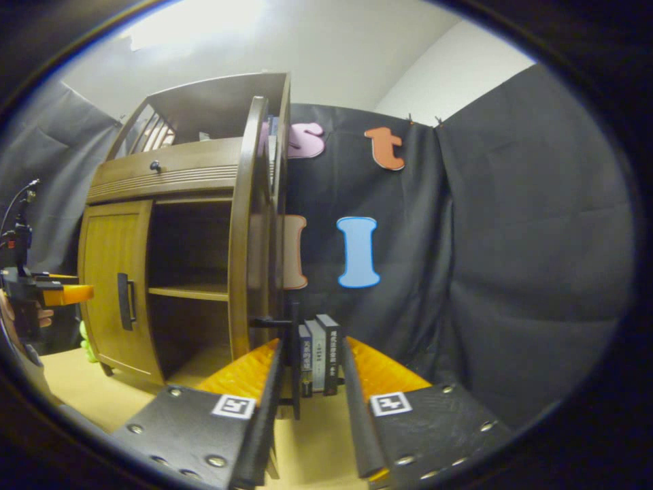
Q1. Is point [378, 207] less than 2000 millimeters from the camera?
A1. yes

Q2. What's the distance from my viewpoint to point [435, 295]? Report lengths in mm.
A2. 848

Q3. Point [402, 339] is how far from the camera? Report lengths in mm.
A3. 807

Q4. Estimate depth: point [468, 210]. Report lengths in mm.
A4. 804

Q5. Is point [447, 254] less than 1500 millimeters out from the lens?
A5. yes

Q6. If you measured from the camera, would point [438, 121] or point [434, 352] be closer?
A6. point [434, 352]

